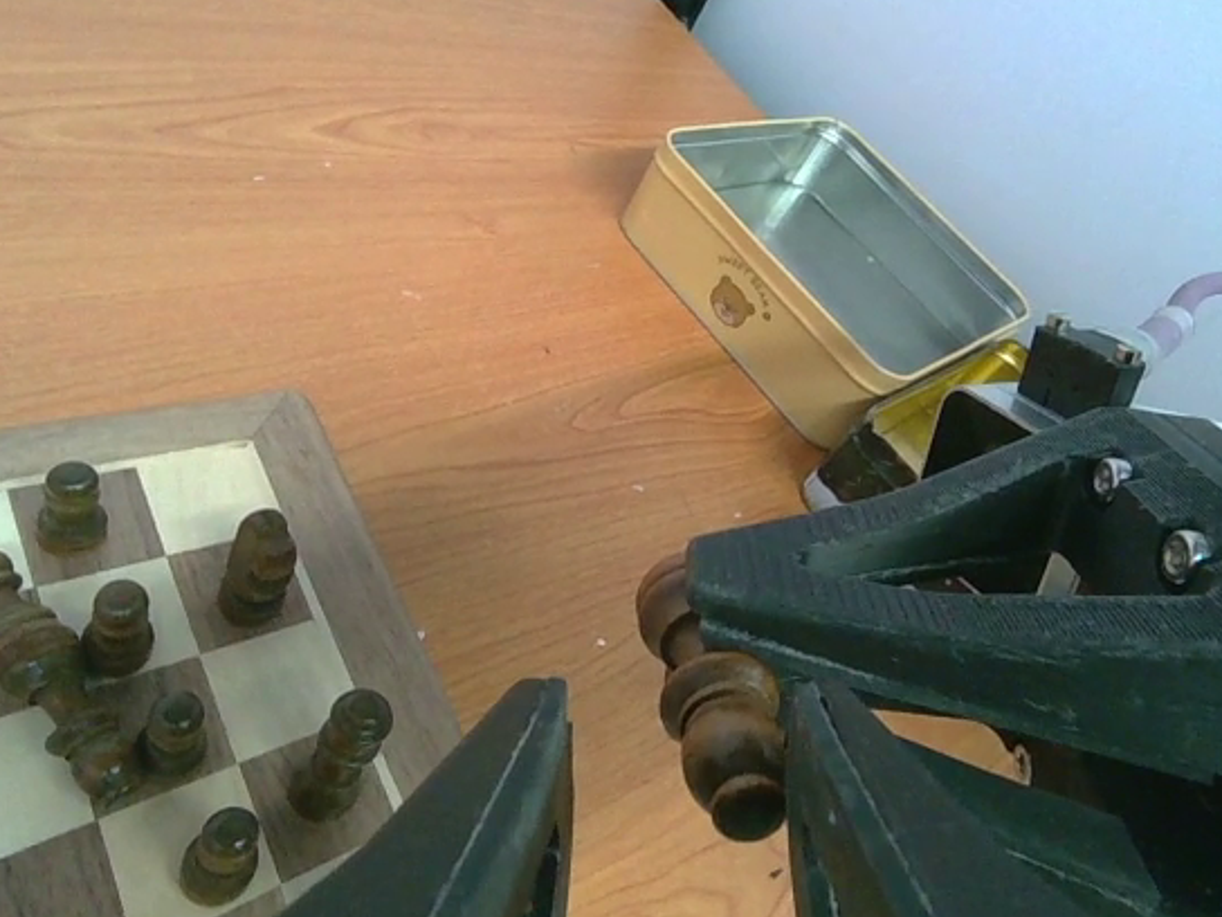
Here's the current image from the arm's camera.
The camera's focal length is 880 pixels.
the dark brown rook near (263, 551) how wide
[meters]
0.016 m
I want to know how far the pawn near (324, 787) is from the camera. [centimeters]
20.6 cm
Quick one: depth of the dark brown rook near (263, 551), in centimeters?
21.4 cm
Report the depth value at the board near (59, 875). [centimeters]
18.4 cm
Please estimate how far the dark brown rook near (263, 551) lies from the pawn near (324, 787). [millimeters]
58 mm
